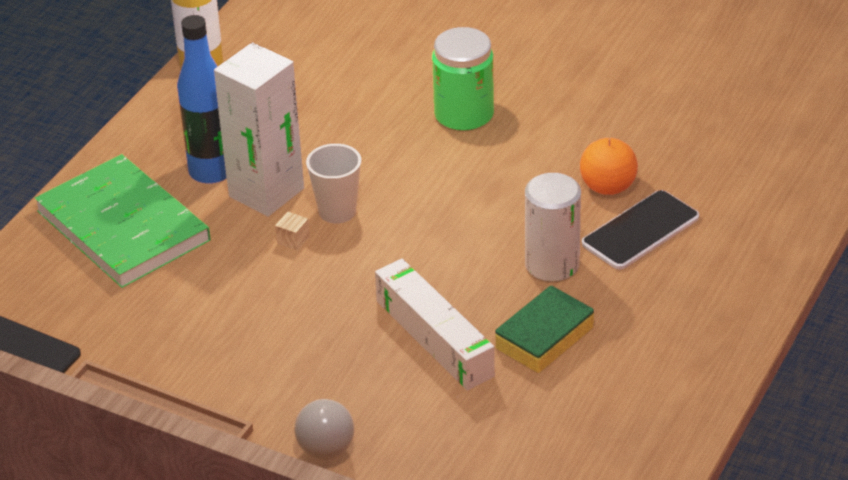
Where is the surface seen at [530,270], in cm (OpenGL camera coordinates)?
(12.8, -3.7, -261.0)

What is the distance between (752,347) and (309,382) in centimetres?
51.5

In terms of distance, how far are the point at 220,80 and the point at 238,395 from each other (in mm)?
399

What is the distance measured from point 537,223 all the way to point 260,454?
91.1 cm

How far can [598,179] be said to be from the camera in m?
2.690

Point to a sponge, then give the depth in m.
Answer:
(544, 328), 2.503 m

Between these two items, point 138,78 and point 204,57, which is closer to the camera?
point 204,57

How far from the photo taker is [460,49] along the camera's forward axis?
277.4cm

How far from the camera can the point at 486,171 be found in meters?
2.771

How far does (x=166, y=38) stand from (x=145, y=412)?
286.6 centimetres

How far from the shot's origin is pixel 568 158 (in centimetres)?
278.5

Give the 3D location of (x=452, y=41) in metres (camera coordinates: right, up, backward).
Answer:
(0.037, 0.256, -2.787)

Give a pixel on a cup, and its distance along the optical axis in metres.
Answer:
[335, 181], 2.646 metres

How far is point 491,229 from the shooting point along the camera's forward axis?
8.808 feet

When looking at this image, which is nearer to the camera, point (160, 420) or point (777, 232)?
point (160, 420)

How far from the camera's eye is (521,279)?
8.573ft

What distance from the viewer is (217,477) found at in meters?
1.725

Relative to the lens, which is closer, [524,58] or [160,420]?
[160,420]

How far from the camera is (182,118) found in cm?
272.1
